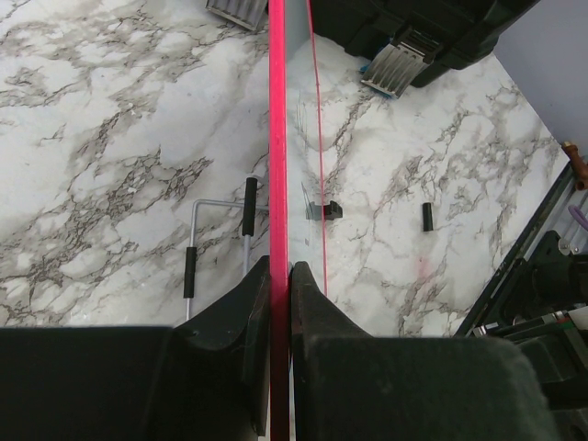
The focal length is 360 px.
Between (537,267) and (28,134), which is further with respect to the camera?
(537,267)

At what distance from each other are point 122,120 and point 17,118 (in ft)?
0.299

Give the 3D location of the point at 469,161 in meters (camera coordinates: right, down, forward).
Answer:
(0.275, -0.101, 0.568)

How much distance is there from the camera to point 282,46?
0.448 feet

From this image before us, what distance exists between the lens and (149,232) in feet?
1.200

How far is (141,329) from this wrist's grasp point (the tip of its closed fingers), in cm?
11.4

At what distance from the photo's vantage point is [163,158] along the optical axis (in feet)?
1.266

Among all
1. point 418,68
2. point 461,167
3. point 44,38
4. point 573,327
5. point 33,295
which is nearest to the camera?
point 573,327

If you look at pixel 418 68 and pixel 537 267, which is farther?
pixel 537 267

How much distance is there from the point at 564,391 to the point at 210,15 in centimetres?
49.7

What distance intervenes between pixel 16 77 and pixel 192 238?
0.754ft

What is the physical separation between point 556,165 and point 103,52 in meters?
0.740

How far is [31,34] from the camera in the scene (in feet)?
1.183

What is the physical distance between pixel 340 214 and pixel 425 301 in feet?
0.601

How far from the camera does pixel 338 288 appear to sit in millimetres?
435

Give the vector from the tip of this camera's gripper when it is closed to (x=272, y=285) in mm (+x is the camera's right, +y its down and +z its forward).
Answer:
(-1, 1, -32)

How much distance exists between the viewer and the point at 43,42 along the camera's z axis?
1.192ft

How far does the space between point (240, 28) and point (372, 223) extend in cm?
30.2

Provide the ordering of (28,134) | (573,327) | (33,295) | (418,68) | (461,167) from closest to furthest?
(573,327)
(33,295)
(28,134)
(418,68)
(461,167)

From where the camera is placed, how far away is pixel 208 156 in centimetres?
40.5

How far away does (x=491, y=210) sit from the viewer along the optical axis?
56.4cm

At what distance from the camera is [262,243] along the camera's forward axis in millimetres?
410

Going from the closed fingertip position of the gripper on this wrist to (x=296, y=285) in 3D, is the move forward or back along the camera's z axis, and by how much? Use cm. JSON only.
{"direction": "back", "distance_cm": 4.1}

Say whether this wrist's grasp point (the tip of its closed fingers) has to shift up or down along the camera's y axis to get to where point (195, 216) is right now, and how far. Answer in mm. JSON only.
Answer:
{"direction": "up", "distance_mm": 28}

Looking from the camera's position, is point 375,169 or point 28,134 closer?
point 28,134

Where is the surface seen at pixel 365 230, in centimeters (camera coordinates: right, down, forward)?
(8.9, 0.7, 46.7)

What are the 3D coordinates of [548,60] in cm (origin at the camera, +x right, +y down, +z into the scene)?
(44.5, -29.0, 62.7)
